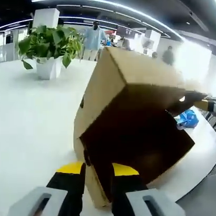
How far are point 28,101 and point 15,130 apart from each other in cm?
15.3

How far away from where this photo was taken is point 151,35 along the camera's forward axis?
4.40m

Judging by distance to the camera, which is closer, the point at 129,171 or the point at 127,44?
the point at 129,171

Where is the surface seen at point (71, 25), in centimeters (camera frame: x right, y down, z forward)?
(-185.2, -457.7, 460.7)

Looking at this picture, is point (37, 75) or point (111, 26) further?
point (111, 26)

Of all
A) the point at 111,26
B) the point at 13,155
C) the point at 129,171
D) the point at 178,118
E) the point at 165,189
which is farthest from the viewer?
the point at 111,26

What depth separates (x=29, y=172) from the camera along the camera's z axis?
16.3 cm

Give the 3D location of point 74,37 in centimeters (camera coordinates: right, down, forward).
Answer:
(-16.7, -37.6, 48.8)

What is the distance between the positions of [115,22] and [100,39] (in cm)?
385.2

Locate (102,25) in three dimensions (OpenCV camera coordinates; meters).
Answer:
(-0.198, -4.473, 4.785)

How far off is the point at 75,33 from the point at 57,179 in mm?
610

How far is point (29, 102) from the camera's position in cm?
33.9

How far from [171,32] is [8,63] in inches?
246.36

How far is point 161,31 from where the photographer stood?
4192 mm

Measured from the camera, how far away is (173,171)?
24.7 centimetres

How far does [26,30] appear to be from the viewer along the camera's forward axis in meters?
3.08

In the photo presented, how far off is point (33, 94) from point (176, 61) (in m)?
5.56

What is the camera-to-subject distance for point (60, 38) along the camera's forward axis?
36.4cm

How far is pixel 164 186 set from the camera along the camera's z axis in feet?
0.68

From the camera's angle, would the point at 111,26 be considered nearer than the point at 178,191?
No

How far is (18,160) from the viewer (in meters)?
0.17

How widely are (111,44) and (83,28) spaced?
6.735 feet

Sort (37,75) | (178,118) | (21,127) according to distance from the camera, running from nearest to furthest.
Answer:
(21,127) < (178,118) < (37,75)
